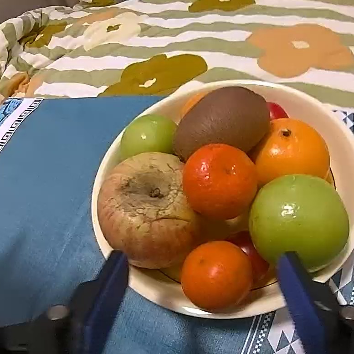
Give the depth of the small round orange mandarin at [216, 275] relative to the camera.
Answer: 5.2 inches.
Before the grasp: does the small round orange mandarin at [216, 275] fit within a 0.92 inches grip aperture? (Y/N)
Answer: N.
